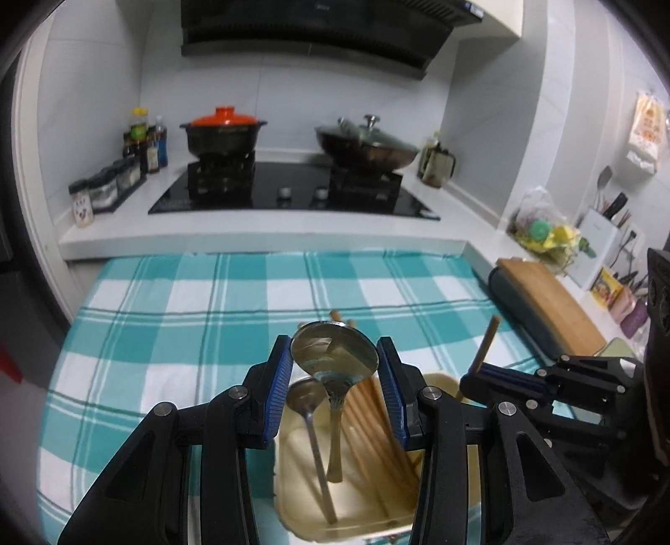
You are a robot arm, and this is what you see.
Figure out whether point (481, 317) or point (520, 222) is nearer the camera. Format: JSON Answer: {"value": "point (481, 317)"}
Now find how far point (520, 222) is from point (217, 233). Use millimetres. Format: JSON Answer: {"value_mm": 865}
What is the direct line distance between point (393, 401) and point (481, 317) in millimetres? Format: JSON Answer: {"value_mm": 480}
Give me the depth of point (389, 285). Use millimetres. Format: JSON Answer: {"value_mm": 496}
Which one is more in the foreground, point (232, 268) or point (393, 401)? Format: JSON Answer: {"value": "point (393, 401)"}
